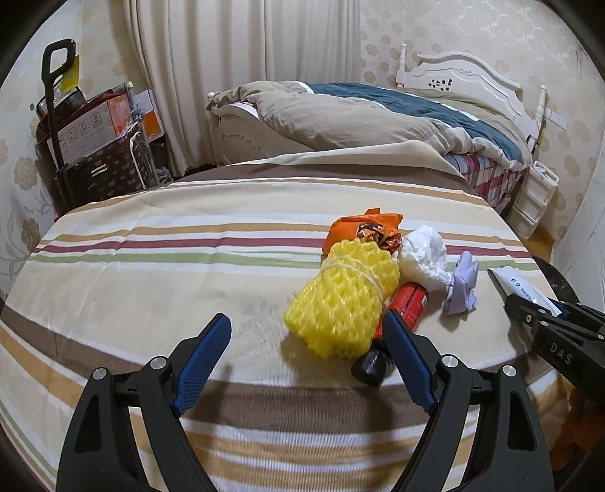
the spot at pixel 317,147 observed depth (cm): 43.4
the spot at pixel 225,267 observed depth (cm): 17.9
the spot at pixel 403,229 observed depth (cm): 21.5
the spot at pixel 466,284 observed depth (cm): 12.8
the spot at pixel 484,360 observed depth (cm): 11.6
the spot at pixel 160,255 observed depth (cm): 18.9
